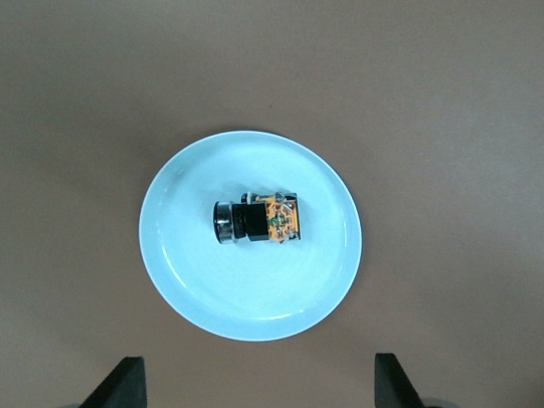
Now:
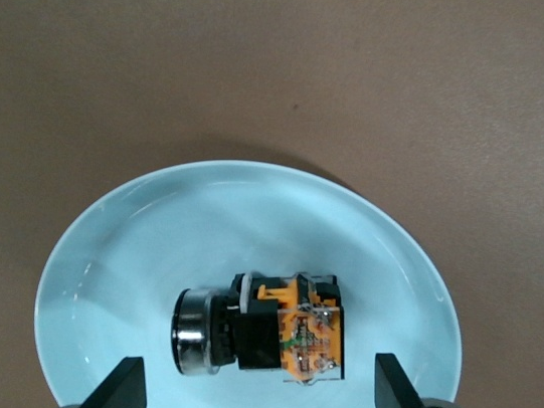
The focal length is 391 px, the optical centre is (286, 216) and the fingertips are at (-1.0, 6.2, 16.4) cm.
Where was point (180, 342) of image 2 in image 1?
[218, 225]
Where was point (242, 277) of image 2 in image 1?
[247, 194]
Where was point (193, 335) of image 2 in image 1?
[225, 221]
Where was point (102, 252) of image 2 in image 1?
[175, 183]
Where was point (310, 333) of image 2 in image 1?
[281, 214]
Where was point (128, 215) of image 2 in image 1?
[188, 164]
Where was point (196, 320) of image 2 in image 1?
[225, 215]
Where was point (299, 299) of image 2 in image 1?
[276, 200]
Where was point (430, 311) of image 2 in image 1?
[344, 206]
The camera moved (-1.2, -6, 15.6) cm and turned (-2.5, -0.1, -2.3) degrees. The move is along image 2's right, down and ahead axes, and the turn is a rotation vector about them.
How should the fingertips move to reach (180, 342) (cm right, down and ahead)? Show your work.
In image 1: (218, 225)
Lens distortion: small
Without the rotation = (218, 225) rotated by (2.5, 0.1, 2.3) degrees = (219, 205)
Parallax in y = 205 − 342 = -137 px
Pixels from centre = 205 − 216 = -11 px
Depth = (focal length × move down − pixels from centre × move ahead) ÷ parallax = (391 × (-6) − (-11) × 15.6) ÷ (-137) = (-2346 − (-171.6)) ÷ (-137) = -2174.4 ÷ (-137) = 15.9 cm
Right of the camera = (x − centre x) × depth ÷ focal length = (180 − 286) × 15.9 ÷ 391 = -4.3 cm
Down from the camera = (y − centre y) × depth ÷ focal length = (342 − 216) × 15.9 ÷ 391 = 5.1 cm
From the fingertips = (right, down, depth) − fingertips = (-4.3, 5.1, 15.9) − (-1.0, 6.2, 16.4) = (-3.3, -1.1, -0.5) cm
Between the fingers? maybe
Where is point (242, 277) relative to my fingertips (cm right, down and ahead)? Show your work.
In image 1: (247, 194)
Lens distortion: small
Without the rotation = (247, 194) rotated by (2.5, 0.1, 2.3) degrees = (249, 175)
Parallax in y = 175 − 277 = -102 px
Pixels from centre = 175 − 216 = -41 px
Depth = (focal length × move down − pixels from centre × move ahead) ÷ parallax = (391 × (-6) − (-41) × 15.6) ÷ (-102) = (-2346 − (-639.6)) ÷ (-102) = -1706.4 ÷ (-102) = 16.7 cm
Right of the camera = (x − centre x) × depth ÷ focal length = (242 − 286) × 16.7 ÷ 391 = -1.9 cm
Down from the camera = (y − centre y) × depth ÷ focal length = (277 − 216) × 16.7 ÷ 391 = 2.6 cm
From the fingertips = (right, down, depth) − fingertips = (-1.9, 2.6, 16.7) − (-1.0, 6.2, 16.4) = (-0.9, -3.6, 0.3) cm
Between the fingers? no
